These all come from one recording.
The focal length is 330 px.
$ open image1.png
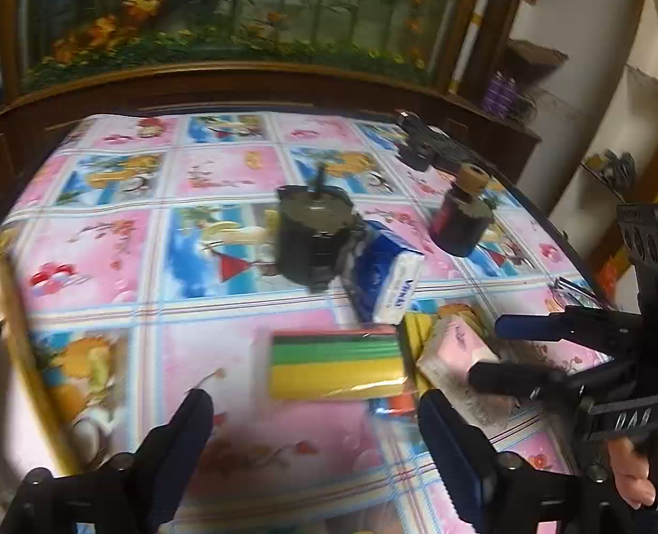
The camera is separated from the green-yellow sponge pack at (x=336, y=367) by 190 mm.
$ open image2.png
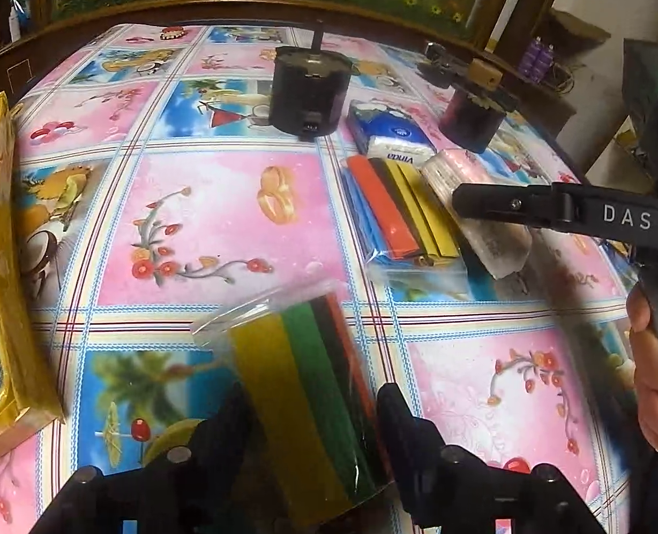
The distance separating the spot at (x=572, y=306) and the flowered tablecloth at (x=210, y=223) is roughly 269 mm.
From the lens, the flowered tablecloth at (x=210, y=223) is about 175 mm away.
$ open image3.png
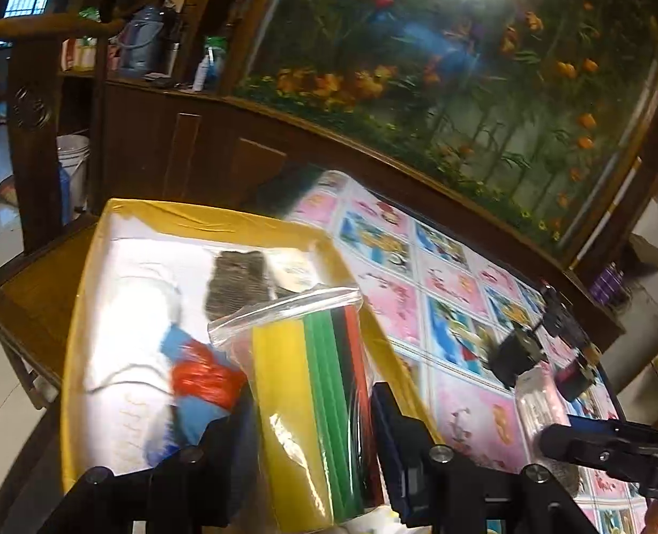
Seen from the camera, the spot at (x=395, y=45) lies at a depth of 1127 mm.
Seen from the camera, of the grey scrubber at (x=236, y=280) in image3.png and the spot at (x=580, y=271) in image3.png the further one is the spot at (x=580, y=271) in image3.png.
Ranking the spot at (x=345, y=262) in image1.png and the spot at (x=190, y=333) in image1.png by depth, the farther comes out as the spot at (x=345, y=262) in image1.png.
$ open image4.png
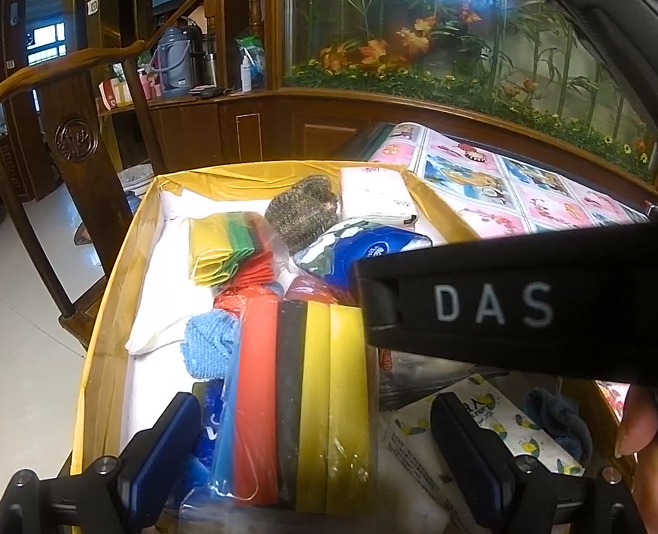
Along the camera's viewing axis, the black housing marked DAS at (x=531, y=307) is 40 mm out.
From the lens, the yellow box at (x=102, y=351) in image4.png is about 121 mm away.
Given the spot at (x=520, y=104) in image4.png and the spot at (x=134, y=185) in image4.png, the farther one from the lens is the spot at (x=134, y=185) in image4.png.
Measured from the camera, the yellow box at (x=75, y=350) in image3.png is 141 mm away.
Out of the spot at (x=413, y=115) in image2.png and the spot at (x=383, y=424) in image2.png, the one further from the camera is the spot at (x=413, y=115) in image2.png.
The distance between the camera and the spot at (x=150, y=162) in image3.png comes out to 1279 mm.
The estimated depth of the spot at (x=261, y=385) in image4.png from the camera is 104 mm.
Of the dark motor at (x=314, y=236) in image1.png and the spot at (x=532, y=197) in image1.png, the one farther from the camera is the spot at (x=532, y=197) in image1.png.
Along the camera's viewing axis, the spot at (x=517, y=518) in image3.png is 52 mm out.
